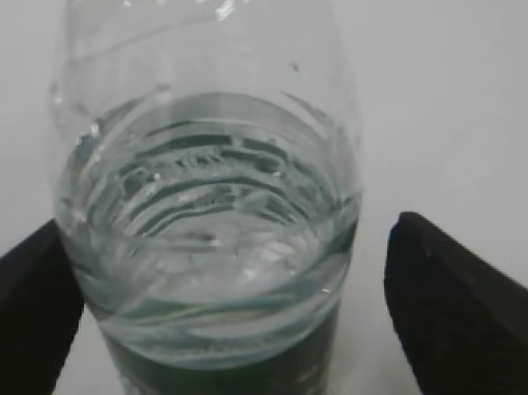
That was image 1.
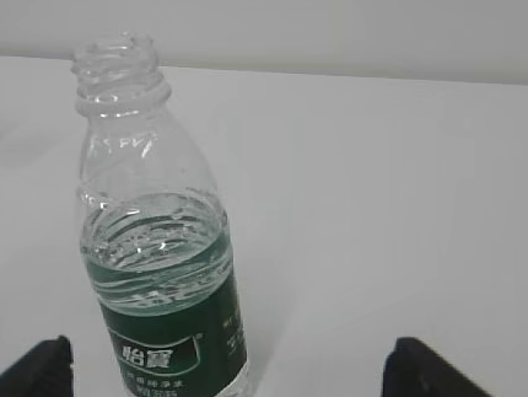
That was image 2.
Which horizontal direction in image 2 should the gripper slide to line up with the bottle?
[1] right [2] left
2
